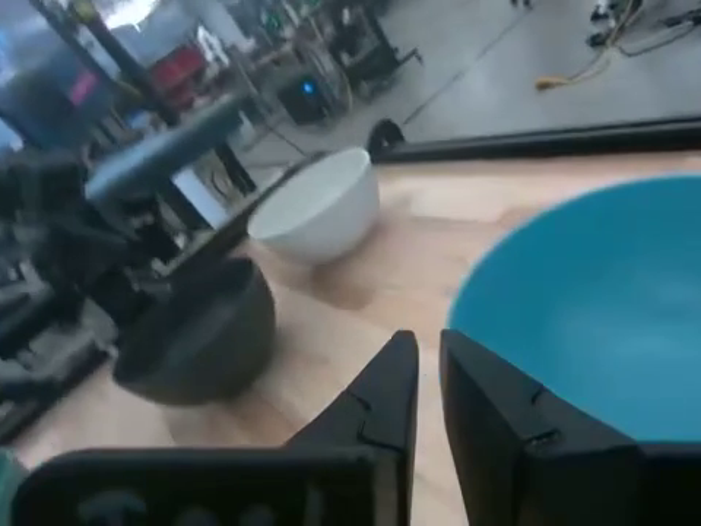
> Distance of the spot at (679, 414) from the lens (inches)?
8 inches
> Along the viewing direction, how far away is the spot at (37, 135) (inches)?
45 inches
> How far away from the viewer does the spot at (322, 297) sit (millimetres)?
468 millimetres
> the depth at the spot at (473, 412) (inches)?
3 inches
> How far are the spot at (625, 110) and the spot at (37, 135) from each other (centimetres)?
226 centimetres
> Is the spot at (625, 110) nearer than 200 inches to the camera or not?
yes
